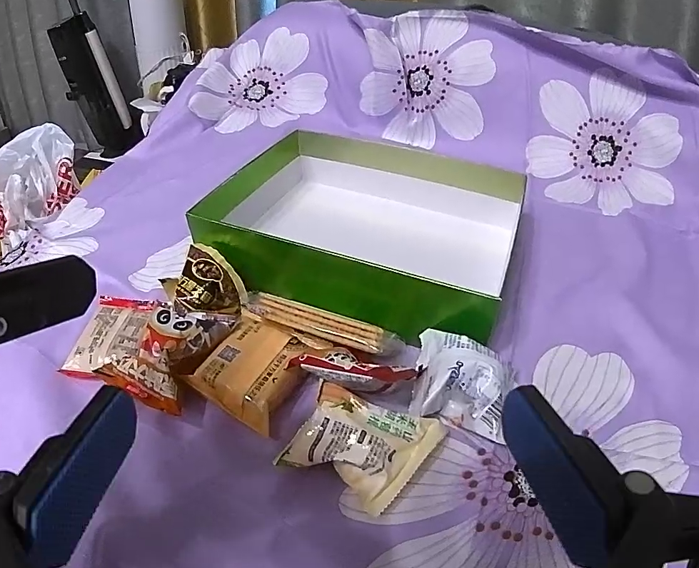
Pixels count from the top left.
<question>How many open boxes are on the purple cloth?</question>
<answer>One</answer>
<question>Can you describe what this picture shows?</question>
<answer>An empty green box with a white inside sits on a purple floral cloth, with a group of wrapped snacks in front of it and gripper fingers at the edges of the view.</answer>
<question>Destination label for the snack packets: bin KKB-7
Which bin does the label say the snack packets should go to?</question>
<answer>The snack packets should go to bin KKB-7.</answer>
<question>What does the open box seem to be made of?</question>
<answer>Cardboard</answer>
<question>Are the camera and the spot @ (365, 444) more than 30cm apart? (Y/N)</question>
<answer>N</answer>
